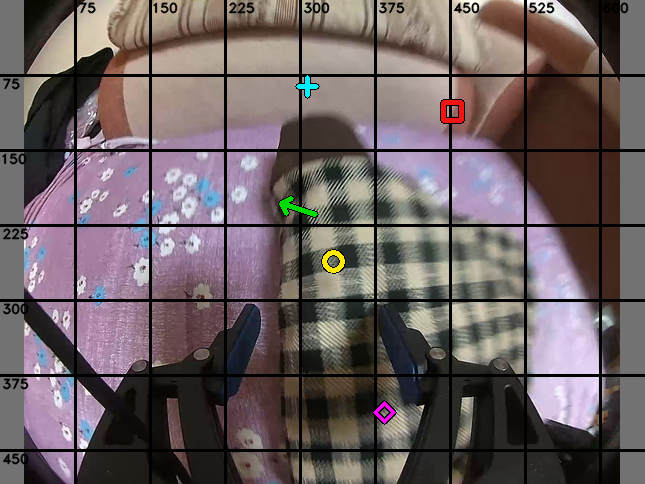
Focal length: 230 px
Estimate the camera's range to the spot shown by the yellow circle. 0.133 meters.
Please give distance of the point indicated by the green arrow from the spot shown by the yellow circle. 0.073 meters.
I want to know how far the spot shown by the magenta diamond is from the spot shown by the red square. 0.528 meters.
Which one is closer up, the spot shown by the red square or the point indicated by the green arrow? The point indicated by the green arrow.
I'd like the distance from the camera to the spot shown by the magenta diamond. 0.093 meters.
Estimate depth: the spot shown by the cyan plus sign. 0.292 meters.
